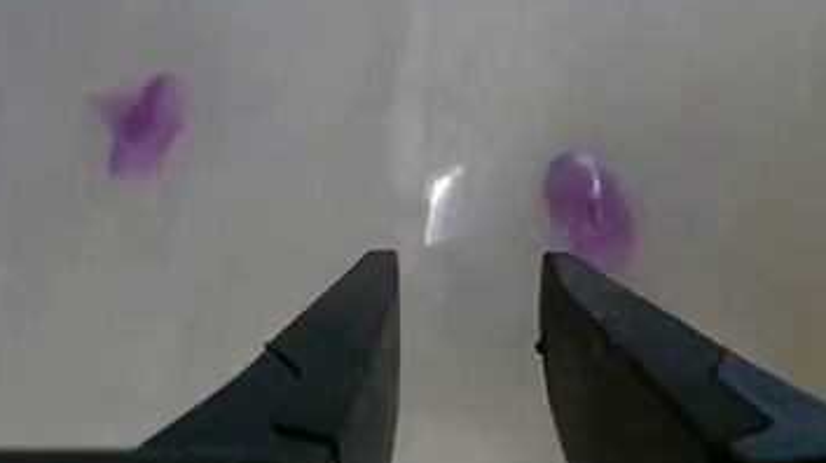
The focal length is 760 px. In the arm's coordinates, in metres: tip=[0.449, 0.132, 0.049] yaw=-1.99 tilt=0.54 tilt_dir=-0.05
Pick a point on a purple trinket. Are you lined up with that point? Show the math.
Purple trinket: at (590, 206)
Going straight down, the gripper lands at: (513, 287)
Gap right in the picture ≈ 0.015 m
Gap up in the picture ≈ 0.016 m
Picture right, in the arm's axes = (cos(yaw), sin(yaw)) = (cos(-1.99), sin(-1.99)) = (-0.407, -0.913)
Picture up, in the arm's axes = (-sin(yaw), cos(yaw)) = (0.913, -0.407)
Move = gap right × picture right + gap up × picture up = 0.015 × (-0.407, -0.913) + 0.016 × (0.913, -0.407) = (0.009, -0.020) m
Goal = tip + move = (0.449, 0.132) + (0.009, -0.020) = (0.458, 0.112) m
Distance to move = √(0.009² + (-0.020)²) = 0.022 m
Lined up (within 0.02 m)? 0.022 ≥ 0.02, so no
